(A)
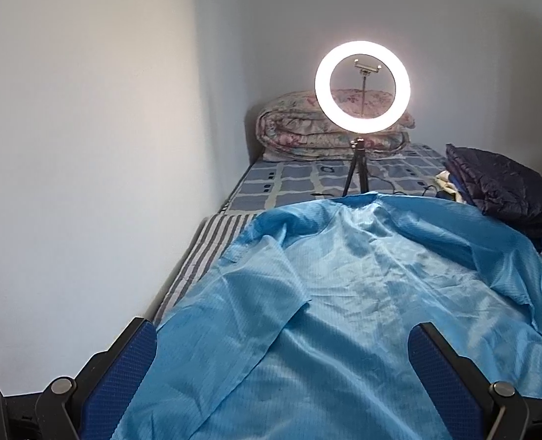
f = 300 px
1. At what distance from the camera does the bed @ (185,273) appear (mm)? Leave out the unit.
653
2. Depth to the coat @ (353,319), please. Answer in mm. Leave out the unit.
469
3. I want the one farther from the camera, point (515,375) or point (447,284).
point (447,284)
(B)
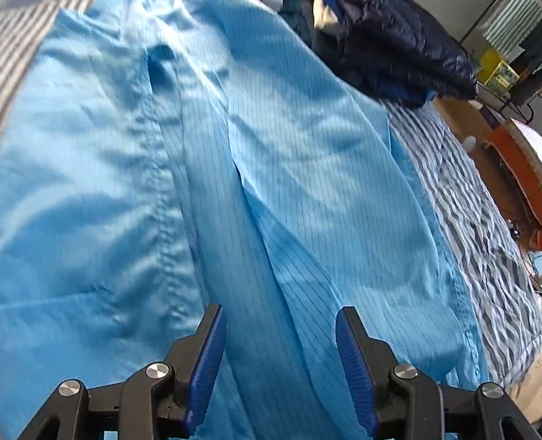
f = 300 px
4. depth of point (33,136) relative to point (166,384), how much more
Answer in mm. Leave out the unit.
120
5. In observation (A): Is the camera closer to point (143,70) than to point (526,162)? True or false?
true
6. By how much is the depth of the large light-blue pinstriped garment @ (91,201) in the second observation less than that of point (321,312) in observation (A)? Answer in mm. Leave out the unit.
304
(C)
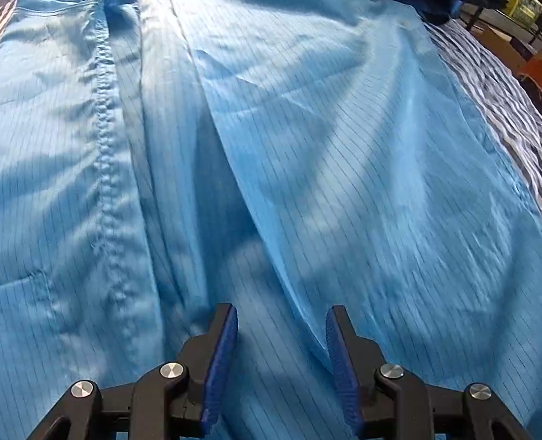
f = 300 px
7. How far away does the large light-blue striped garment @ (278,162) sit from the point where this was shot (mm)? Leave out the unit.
160
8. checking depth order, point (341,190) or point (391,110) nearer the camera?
point (341,190)
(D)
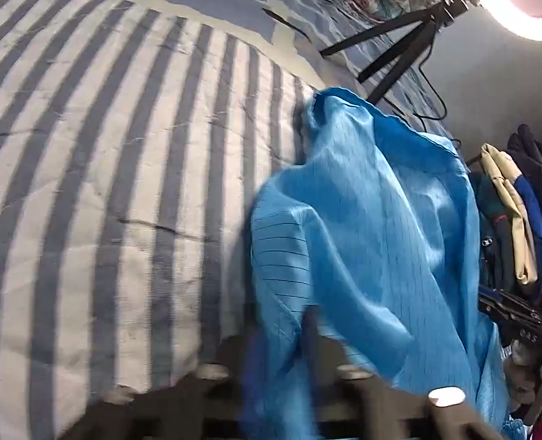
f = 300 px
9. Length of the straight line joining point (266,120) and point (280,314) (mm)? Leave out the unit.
135
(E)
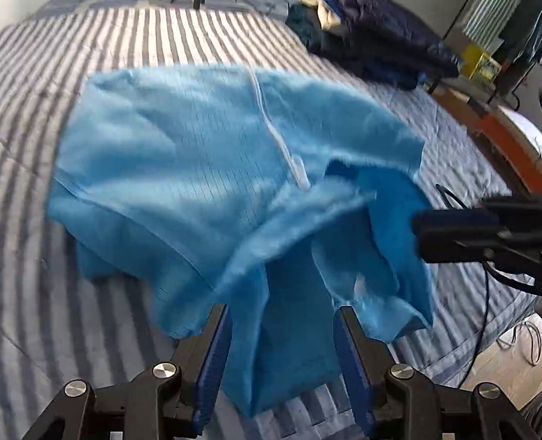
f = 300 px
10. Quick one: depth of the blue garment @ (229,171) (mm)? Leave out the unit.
221
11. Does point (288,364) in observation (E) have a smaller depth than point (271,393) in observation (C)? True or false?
false
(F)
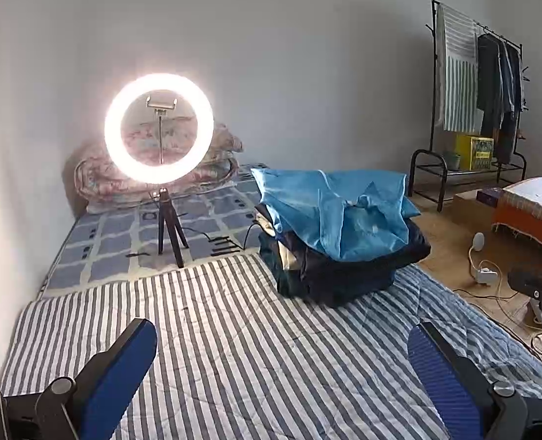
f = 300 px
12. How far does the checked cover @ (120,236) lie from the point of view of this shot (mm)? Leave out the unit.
961
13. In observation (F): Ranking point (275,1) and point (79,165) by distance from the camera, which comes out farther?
point (275,1)
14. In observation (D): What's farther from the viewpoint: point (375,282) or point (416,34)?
point (416,34)
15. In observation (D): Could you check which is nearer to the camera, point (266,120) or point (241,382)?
point (241,382)
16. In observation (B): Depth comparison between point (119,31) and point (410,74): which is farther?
point (410,74)
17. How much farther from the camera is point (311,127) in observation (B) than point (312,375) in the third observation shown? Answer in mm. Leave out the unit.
217
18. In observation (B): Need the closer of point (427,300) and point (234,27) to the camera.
point (427,300)
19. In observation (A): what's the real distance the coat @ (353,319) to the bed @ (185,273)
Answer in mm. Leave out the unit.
377
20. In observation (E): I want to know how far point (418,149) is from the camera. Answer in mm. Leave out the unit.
307
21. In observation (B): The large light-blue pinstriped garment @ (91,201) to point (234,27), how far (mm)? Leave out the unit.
315
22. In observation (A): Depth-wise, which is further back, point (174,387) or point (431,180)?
point (431,180)
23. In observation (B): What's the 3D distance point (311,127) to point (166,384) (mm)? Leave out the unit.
306
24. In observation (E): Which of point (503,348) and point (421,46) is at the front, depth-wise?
point (421,46)
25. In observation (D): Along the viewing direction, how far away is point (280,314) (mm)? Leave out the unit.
127
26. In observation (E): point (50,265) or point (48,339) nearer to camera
point (48,339)
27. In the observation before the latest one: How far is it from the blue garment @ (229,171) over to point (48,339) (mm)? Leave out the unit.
175
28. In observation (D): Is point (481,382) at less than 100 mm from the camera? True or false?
false
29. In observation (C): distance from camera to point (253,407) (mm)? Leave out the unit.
104
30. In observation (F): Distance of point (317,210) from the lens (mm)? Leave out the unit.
613
